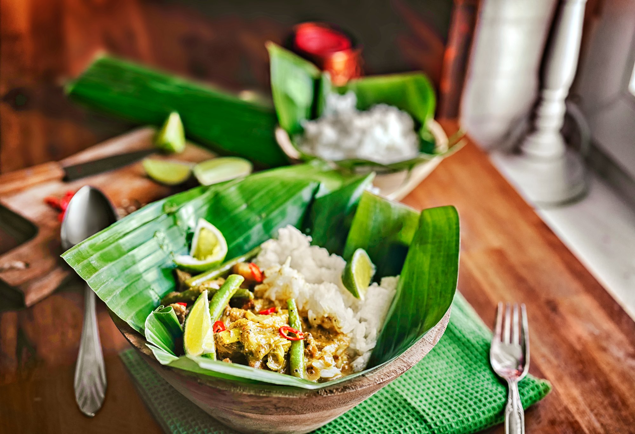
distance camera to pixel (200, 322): 54 centimetres
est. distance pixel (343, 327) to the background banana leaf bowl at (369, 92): 31 centimetres
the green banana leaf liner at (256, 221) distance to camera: 64 centimetres
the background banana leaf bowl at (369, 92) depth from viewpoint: 81 centimetres
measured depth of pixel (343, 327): 56 centimetres
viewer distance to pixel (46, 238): 67 centimetres
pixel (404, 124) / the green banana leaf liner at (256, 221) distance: 22 centimetres
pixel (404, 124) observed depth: 79 centimetres
